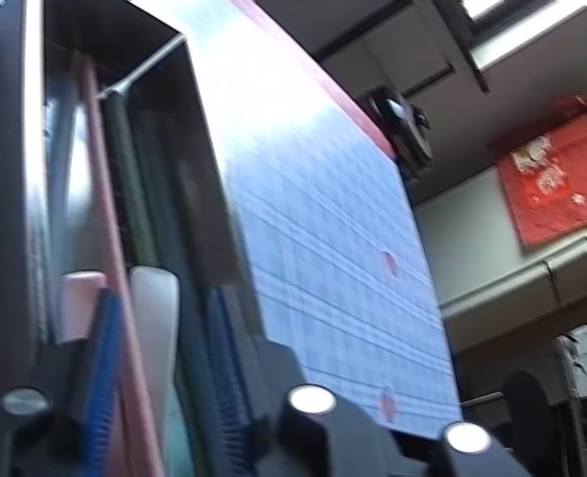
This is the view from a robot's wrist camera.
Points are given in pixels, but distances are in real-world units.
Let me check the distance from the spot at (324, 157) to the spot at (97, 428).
about 384 mm
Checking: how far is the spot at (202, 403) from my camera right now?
about 177 mm
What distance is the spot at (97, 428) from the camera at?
about 78 mm
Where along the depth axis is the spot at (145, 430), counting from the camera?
about 135 mm
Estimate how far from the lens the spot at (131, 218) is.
about 195 mm
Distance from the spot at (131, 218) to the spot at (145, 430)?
about 90 mm
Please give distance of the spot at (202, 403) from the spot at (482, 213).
about 1783 mm
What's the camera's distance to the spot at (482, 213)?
about 1799 mm
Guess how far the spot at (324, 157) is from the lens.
about 444 mm
